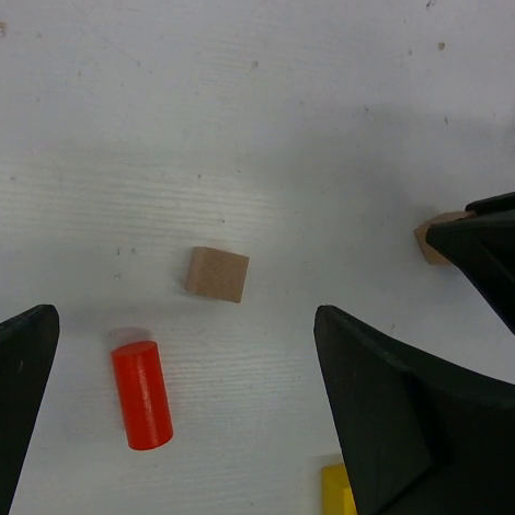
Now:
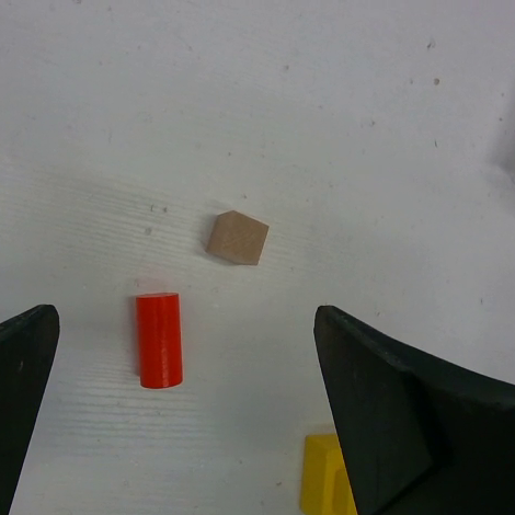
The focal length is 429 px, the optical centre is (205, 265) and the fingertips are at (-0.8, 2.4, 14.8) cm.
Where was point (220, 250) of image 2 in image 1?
[196, 292]
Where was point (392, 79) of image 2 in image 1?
[386, 54]
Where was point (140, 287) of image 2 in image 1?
[117, 338]
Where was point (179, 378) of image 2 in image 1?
[168, 434]
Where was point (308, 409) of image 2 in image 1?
[321, 443]
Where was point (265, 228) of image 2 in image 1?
[245, 260]
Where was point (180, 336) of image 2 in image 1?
[163, 391]
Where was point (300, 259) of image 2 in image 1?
[294, 280]
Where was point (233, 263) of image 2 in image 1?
[215, 299]
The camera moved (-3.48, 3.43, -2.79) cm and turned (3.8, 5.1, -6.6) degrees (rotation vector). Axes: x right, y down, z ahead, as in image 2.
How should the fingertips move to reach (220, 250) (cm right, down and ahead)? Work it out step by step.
Match in image 1: (196, 292)
Lens distortion: small
With the camera's turn undone = (196, 292) rotated by (-3.8, -5.1, 6.6) degrees = (153, 317)
Disparity in x = 153 - 220 = -67 px
Pixels from centre = 153 - 205 = -52 px
Depth = (focal length · move right - pixels from centre · move ahead) / disparity = (429 · (-3.48) - (-52) · (-2.79)) / (-67) = (-1492.92 - 145.08) / (-67) = -1638 / (-67) = 24.4 cm
Right of the camera = (x - centre x) · depth / focal length = (220 - 205) · 24.4 / 429 = 0.9 cm
Down from the camera = (y - centre y) · depth / focal length = (250 - 265) · 24.4 / 429 = -0.9 cm
From the fingertips = (right, down, depth) - fingertips = (0.9, -0.9, 24.4) - (-0.8, 2.4, 14.8) = (1.7, -3.3, 9.6) cm
Between the fingers? no
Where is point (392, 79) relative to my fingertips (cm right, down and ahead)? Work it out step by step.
Match in image 1: (386, 54)
Lens distortion: small
With the camera's turn undone = (386, 54) rotated by (-3.8, -5.1, 6.6) degrees = (358, 113)
Disparity in x = 358 - 392 = -34 px
Pixels from centre = 358 - 205 = 153 px
Depth = (focal length · move right - pixels from centre · move ahead) / disparity = (429 · (-3.48) - 153 · (-2.79)) / (-34) = (-1492.92 - (-426.87)) / (-34) = -1066.05 / (-34) = 31.4 cm
Right of the camera ≈ 13.9 cm
Down from the camera ≈ -13.8 cm
From the fingertips = (right, down, depth) - fingertips = (13.9, -13.8, 31.4) - (-0.8, 2.4, 14.8) = (14.7, -16.2, 16.6) cm
Between the fingers? no
